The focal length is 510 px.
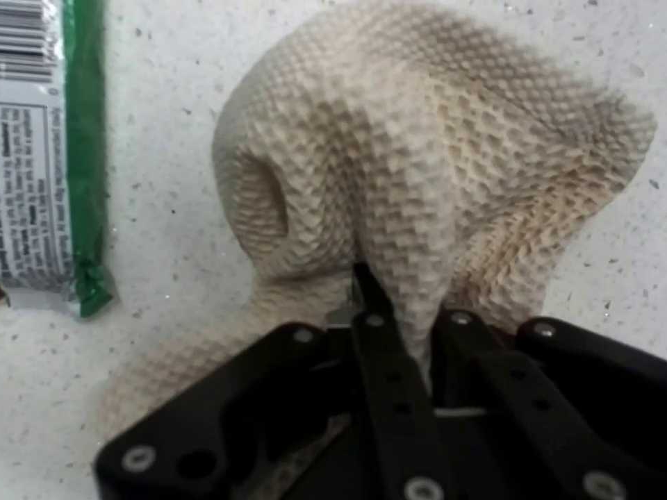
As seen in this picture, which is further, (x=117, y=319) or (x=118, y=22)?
(x=117, y=319)

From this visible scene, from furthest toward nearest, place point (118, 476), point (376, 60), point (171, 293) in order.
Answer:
point (171, 293), point (376, 60), point (118, 476)

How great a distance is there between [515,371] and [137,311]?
0.447ft

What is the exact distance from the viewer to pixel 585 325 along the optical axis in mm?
199

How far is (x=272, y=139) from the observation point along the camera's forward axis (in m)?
0.139

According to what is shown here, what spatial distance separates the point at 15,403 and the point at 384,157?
0.566ft

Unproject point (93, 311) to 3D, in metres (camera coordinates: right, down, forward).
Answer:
(-0.086, 0.022, 0.177)

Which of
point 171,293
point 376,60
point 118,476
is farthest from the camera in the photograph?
point 171,293

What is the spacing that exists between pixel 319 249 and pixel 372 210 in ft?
0.074

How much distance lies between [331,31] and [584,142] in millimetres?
81

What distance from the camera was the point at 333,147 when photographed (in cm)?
14.0

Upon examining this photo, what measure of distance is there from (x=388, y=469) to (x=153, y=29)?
0.148m

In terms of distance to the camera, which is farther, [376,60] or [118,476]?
[376,60]

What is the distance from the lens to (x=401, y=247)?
13.9cm

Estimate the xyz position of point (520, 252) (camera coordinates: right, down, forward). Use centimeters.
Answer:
(5.8, 0.1, 16.3)

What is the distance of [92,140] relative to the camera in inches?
6.22

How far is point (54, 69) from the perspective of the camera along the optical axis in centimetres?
14.1

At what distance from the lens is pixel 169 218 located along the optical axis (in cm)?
17.7

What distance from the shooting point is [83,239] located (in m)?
0.160

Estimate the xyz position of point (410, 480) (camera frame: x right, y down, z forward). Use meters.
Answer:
(0.011, 0.032, 0.073)

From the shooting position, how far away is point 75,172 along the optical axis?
0.500 feet

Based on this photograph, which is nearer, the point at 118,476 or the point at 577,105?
the point at 118,476

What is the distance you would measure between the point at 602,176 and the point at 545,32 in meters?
0.051
